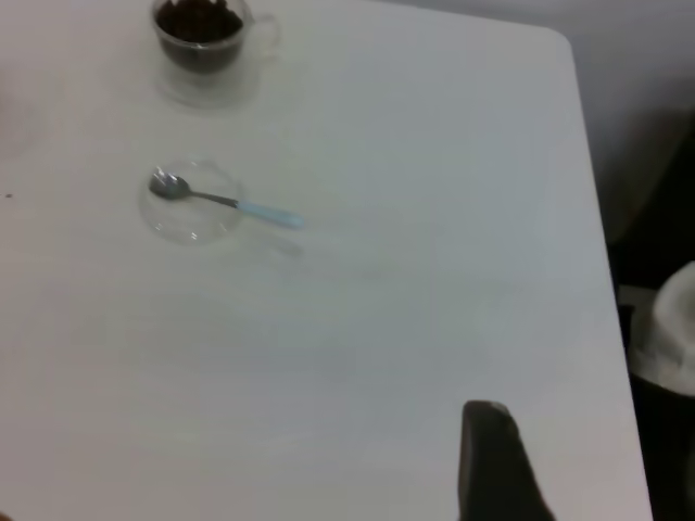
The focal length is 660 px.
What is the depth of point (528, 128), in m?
0.662
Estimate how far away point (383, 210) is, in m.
0.587
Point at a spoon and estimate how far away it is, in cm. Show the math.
Position in the image: (169, 187)
Edges: (151, 180), (296, 228)
Apparent span = √((296 - 151)² + (228 - 180)²) = 153 px
Actual span ≈ 13.0 cm
Distance from the camera = focal length · actual span / apparent span = 660 · 13.0 / 153 = 56.1 cm
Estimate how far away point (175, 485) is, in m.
0.443
